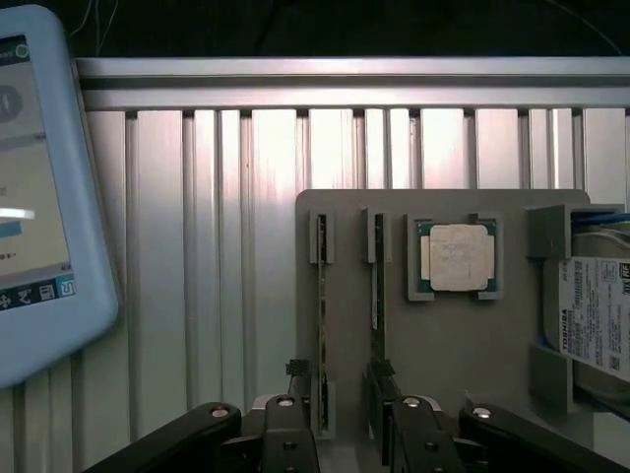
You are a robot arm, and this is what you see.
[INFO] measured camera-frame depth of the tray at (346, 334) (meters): 0.263
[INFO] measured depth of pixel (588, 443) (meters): 0.272
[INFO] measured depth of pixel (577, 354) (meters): 0.228
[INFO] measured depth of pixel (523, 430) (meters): 0.090
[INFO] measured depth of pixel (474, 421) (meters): 0.095
